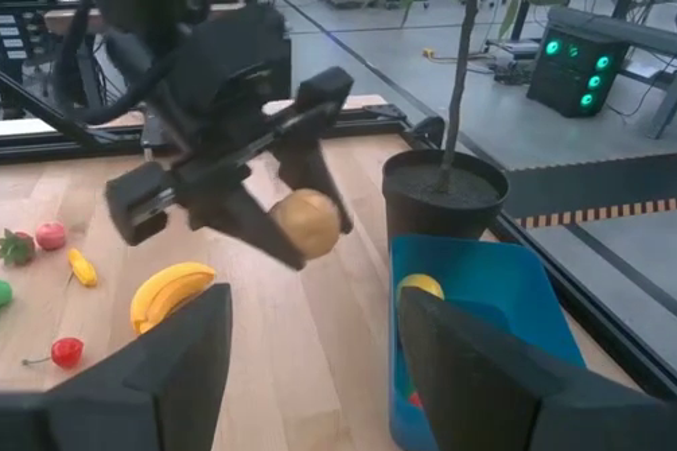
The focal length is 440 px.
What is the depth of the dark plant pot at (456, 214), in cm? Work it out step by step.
True span ~ 11.6 cm
Edge pixels: (384, 194), (506, 194)
Span in the image = 506 - 384 = 122 px
Depth = focal length * true span / span in the image = 440 * 11.6 / 122 = 41.8 cm
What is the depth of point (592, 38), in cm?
267.8
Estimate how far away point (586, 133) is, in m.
2.726
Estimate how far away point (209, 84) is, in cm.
24.1
